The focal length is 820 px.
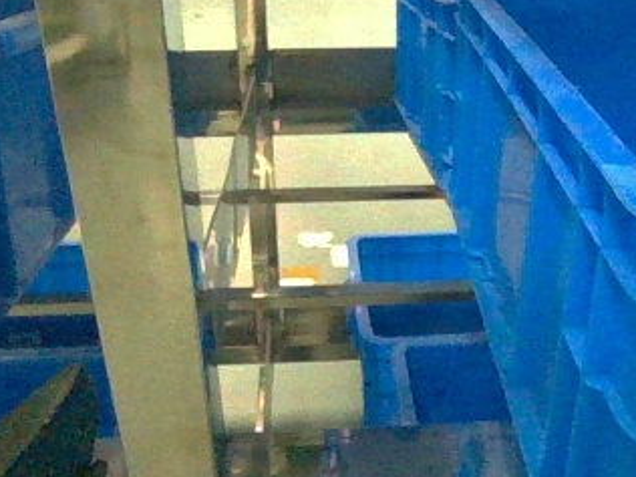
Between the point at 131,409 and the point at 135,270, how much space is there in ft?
0.226

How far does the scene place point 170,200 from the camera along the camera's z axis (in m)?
0.281

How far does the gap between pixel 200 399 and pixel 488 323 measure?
0.596ft

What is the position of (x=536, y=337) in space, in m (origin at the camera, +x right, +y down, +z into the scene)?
(0.097, 0.044, 0.359)

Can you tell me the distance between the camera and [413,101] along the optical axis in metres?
0.803

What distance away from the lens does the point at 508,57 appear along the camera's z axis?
39.2cm

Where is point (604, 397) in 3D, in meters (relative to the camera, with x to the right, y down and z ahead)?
(0.093, 0.052, 0.262)

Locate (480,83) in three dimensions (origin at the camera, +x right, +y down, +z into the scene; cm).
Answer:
(9.9, -9.4, 48.5)

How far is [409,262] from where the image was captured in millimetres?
1161

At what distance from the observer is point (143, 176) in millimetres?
277

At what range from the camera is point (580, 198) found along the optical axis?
0.904ft

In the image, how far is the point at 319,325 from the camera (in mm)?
1275

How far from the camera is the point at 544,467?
1.074 feet

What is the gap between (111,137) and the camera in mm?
270

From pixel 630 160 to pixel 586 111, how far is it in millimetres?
47

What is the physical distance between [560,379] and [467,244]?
22.7cm
